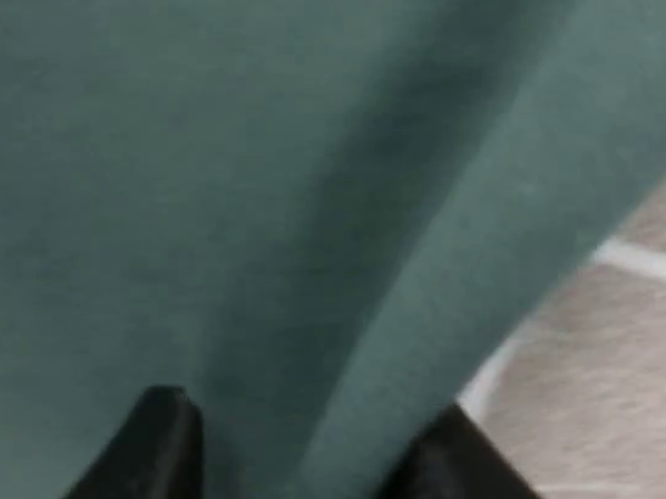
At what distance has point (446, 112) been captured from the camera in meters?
0.107

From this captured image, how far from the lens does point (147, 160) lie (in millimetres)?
114

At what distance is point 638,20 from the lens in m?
0.100

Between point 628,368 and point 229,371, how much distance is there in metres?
0.044

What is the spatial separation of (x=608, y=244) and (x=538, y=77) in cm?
2.1

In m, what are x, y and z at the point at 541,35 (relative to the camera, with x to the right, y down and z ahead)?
(0.019, -0.020, 0.101)

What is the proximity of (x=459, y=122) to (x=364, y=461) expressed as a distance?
0.114 feet

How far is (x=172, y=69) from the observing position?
0.355 feet

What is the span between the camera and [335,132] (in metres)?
0.110

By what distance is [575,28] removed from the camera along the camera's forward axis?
0.330ft

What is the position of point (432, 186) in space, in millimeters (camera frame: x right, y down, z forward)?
(10, -6, 111)

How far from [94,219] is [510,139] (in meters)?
0.045

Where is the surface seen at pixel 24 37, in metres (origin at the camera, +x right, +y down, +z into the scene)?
(-0.031, -0.021, 0.108)

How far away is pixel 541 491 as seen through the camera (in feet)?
0.435

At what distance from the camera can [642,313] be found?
4.68 inches

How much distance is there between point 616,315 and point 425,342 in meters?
0.021

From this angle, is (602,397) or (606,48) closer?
(606,48)

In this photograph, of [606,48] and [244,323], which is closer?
[606,48]

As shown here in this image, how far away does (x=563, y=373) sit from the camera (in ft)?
0.404
